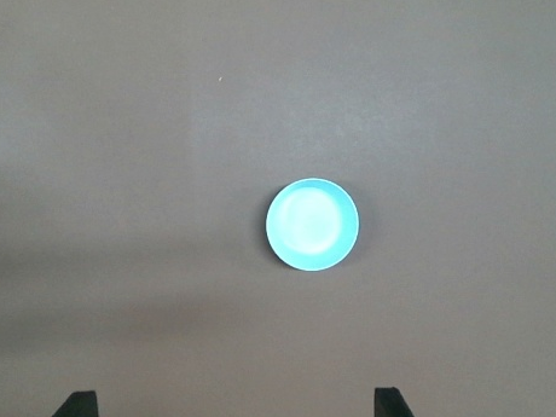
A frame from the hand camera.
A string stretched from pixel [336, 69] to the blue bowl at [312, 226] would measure 8.4 inches.
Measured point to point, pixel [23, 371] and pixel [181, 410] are 9.2 inches apart.
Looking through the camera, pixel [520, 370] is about 27.0 inches away.
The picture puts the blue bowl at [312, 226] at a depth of 25.4 inches.
